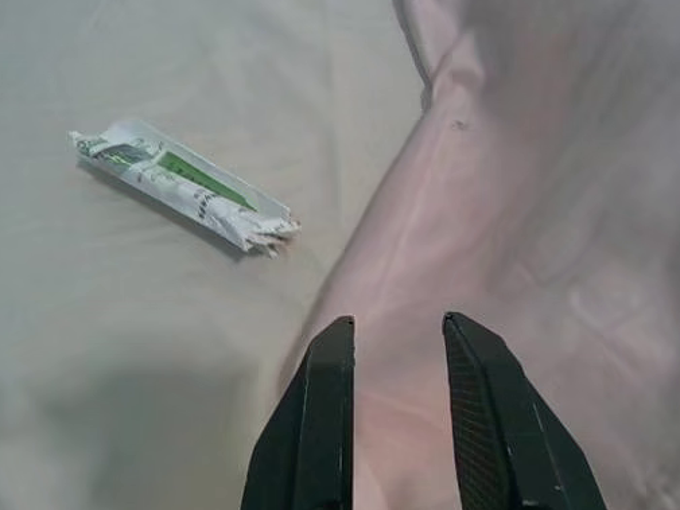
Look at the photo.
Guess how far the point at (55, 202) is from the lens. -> 0.295 metres
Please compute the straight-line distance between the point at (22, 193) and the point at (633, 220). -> 0.297 metres
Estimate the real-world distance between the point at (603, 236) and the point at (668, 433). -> 0.064 metres
